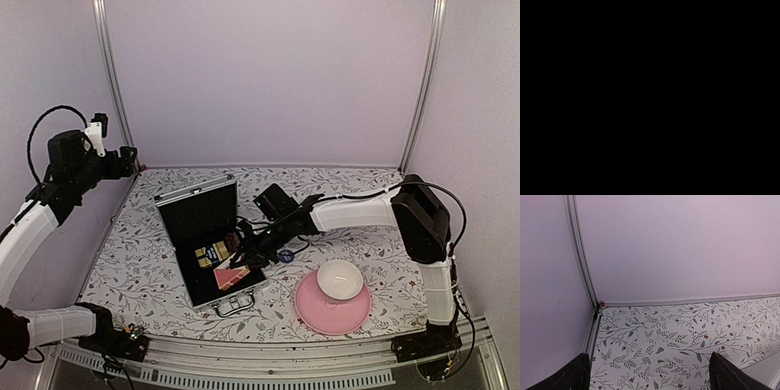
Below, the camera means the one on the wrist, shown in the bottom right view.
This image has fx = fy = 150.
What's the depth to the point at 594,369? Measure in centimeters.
about 38.3 cm
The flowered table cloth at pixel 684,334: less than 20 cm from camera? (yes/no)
no
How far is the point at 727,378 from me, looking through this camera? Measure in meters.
about 0.067 m
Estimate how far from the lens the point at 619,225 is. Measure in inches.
about 16.9 in
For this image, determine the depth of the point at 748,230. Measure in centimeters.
about 44.2 cm
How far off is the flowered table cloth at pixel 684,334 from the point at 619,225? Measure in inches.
about 17.0 in
